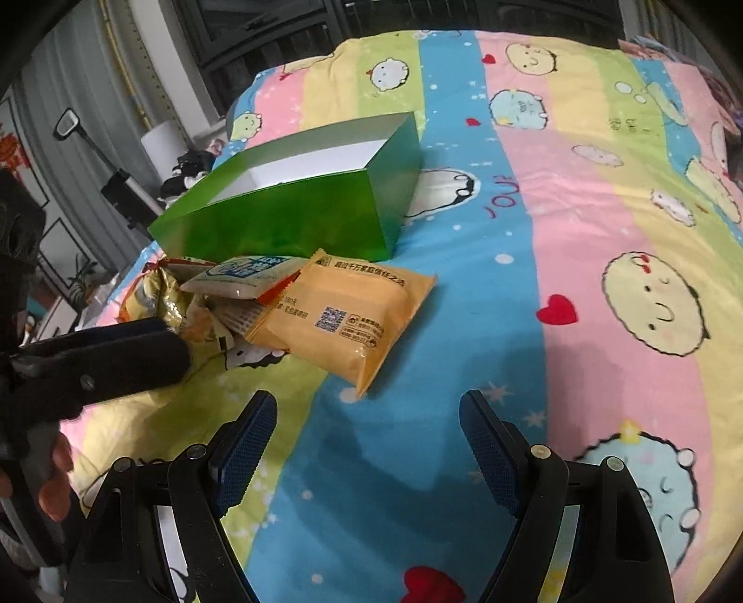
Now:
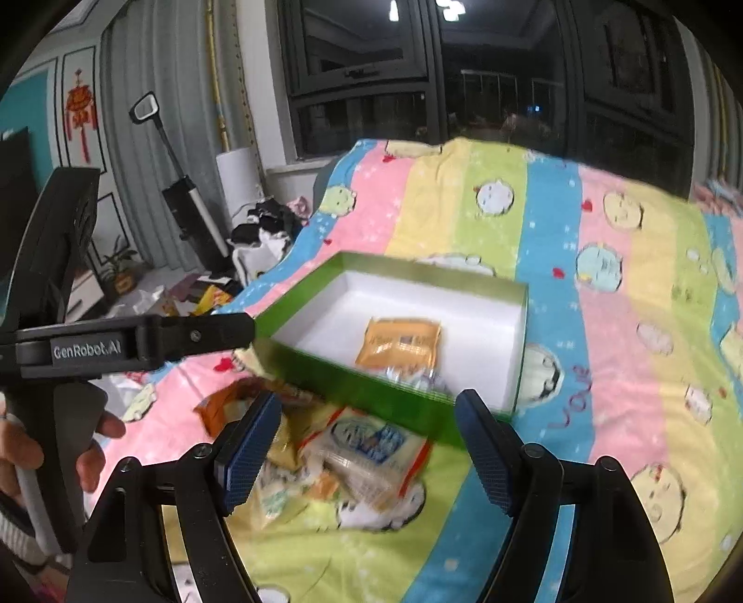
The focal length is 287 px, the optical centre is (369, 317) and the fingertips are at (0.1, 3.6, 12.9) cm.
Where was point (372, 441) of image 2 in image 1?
[245, 266]
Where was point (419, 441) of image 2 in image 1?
[302, 260]
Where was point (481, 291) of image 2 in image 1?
[370, 134]
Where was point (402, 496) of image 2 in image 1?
[270, 301]
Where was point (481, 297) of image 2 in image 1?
[373, 140]
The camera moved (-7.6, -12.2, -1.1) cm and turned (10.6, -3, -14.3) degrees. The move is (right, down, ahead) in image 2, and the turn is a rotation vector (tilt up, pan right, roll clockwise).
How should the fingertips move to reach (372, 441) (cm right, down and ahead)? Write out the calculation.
Same point in image 1: (245, 266)
Lens distortion: too large to triangulate
Depth ≈ 21.7 cm
Right of the camera ≈ 0.3 cm
Down from the camera ≈ 10.1 cm
Offset = (right, down, depth) − fingertips = (0.3, 10.1, 21.7) − (0.1, 3.6, 12.9) = (0.2, 6.5, 8.8) cm
Between the fingers? no
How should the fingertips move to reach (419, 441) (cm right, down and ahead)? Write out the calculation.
Same point in image 1: (302, 260)
Lens distortion: too large to triangulate
Depth ≈ 23.1 cm
Right of the camera ≈ 4.4 cm
Down from the camera ≈ 10.8 cm
Offset = (right, down, depth) − fingertips = (4.4, 10.8, 23.1) − (0.1, 3.6, 12.9) = (4.3, 7.2, 10.2) cm
Between the fingers? no
